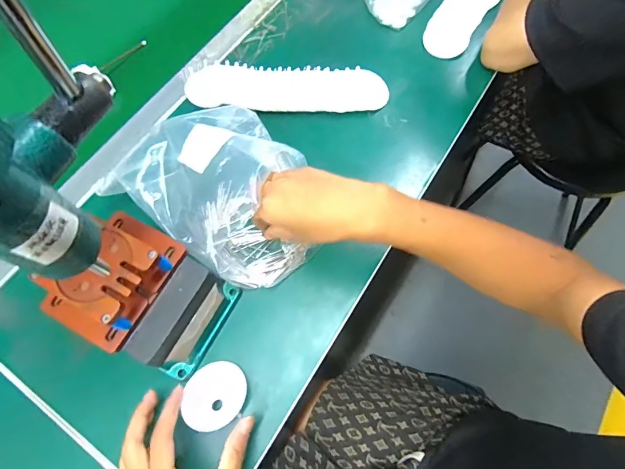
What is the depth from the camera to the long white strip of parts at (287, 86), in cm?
49.5
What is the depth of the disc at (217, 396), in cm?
35.1
